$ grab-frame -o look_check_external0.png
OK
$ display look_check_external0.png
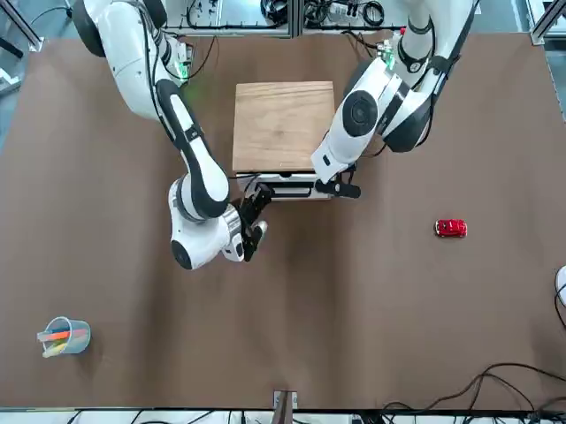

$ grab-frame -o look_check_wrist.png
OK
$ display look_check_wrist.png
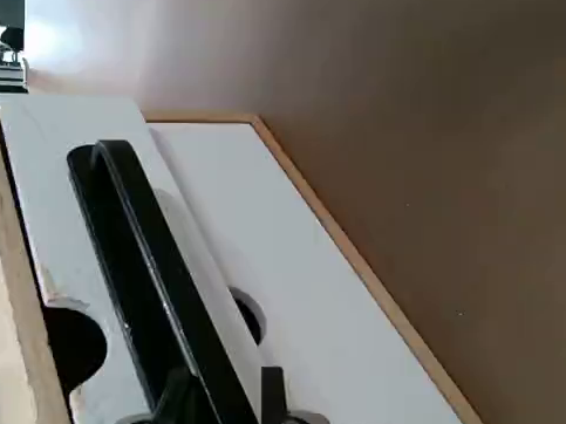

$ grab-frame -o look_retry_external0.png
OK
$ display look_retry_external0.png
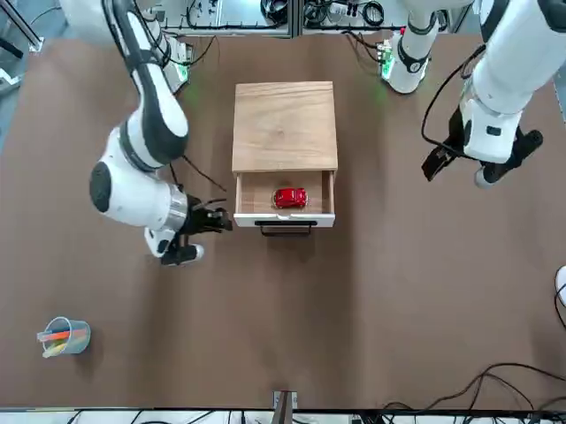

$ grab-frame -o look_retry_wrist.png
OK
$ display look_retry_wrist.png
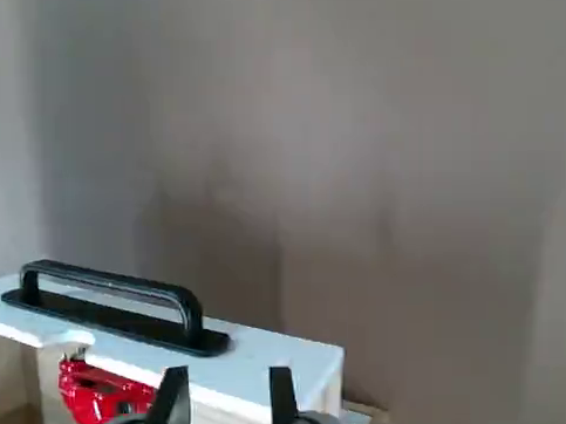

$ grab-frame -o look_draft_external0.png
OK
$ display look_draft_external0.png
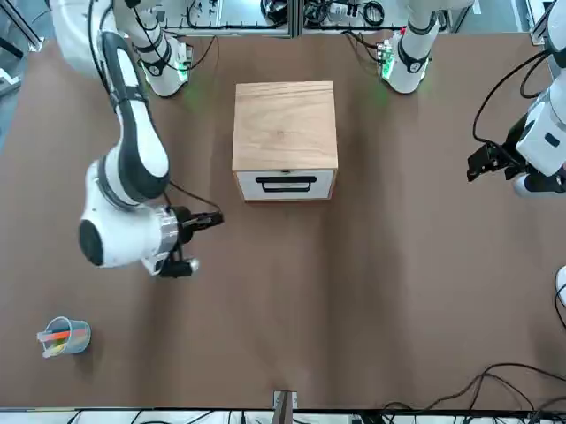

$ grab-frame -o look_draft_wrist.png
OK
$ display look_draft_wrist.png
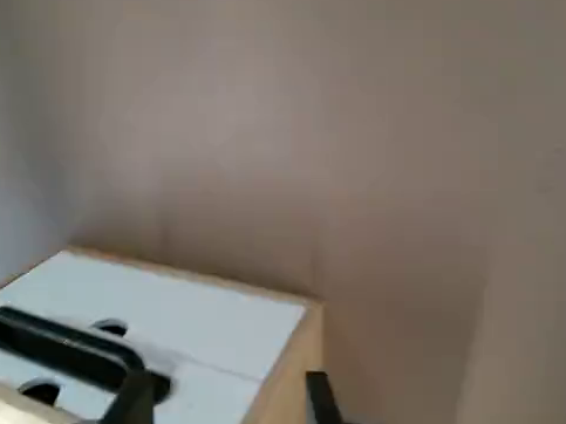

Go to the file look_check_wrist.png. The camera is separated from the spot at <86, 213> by 20.1 centimetres.
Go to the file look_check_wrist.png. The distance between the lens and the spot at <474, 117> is 23.8 centimetres.
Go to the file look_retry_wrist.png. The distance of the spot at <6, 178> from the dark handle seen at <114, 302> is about 35.6 centimetres.
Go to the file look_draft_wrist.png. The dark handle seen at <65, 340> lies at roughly 34.7 centimetres from the camera.
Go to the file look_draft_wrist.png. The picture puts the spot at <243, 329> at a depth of 40.0 centimetres.
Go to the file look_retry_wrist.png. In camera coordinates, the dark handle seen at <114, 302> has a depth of 32.6 centimetres.
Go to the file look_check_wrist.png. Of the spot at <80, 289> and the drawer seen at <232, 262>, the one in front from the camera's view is the spot at <80, 289>.
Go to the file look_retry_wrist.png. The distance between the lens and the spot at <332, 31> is 36.0 centimetres.
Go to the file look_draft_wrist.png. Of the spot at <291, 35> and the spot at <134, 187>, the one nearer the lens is the spot at <291, 35>.
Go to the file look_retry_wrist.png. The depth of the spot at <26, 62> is 51.2 centimetres.
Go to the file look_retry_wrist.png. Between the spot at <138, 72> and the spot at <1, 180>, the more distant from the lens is the spot at <1, 180>.
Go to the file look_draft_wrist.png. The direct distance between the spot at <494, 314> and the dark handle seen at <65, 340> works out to 34.5 centimetres.
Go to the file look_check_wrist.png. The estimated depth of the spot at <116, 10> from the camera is 61.9 centimetres.
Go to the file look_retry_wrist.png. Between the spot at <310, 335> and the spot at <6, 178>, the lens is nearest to the spot at <310, 335>.
